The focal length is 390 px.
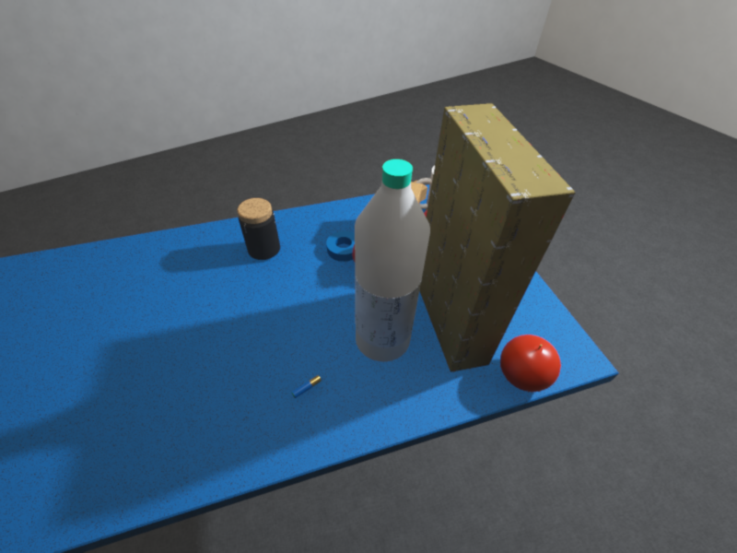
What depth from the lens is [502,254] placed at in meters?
0.40

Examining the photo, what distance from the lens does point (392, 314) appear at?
50.5cm

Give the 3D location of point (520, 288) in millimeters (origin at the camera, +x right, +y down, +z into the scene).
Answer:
(180, 15, 457)

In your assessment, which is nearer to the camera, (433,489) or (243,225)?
(243,225)

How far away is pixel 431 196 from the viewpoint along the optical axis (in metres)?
0.56

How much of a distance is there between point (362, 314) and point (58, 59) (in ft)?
8.28

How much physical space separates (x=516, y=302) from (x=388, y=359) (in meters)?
0.21

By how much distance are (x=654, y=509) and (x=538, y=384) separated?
115.8 centimetres

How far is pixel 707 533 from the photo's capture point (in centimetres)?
119.8

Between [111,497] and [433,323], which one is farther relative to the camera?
[433,323]

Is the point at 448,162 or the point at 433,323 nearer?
the point at 448,162

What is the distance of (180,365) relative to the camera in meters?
0.58

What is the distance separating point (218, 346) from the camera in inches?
23.88

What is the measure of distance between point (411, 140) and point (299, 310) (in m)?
2.40

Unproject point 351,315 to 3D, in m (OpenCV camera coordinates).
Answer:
(-0.029, 0.066, 0.651)

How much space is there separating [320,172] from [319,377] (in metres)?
2.09

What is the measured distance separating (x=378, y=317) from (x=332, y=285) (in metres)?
0.20

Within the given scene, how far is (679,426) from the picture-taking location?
1422 millimetres

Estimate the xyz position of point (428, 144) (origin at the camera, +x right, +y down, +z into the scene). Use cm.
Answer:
(42.8, -93.8, 274.8)

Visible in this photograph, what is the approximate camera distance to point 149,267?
2.346 feet

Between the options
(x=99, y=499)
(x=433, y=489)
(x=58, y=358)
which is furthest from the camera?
(x=433, y=489)

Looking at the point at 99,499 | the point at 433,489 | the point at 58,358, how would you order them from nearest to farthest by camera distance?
the point at 99,499 < the point at 58,358 < the point at 433,489

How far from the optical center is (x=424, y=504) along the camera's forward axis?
1234 mm
